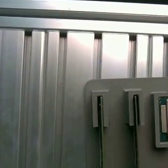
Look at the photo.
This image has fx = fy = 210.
Operator: Is the ram at <100, 143> less than 10 cm away from where the picture was taken? Return a boolean.
Robot: false
Operator: For this image, determine the depth of point <14, 40>. Use cm.
Robot: The estimated depth of point <14, 40> from the camera is 25 cm.
Operator: please estimate depth for point <166, 76>
Use cm.
Robot: The camera depth at point <166, 76> is 23 cm.
Operator: For this image, determine the depth of point <94, 136>. Use cm.
Robot: The camera sees point <94, 136> at a depth of 23 cm.
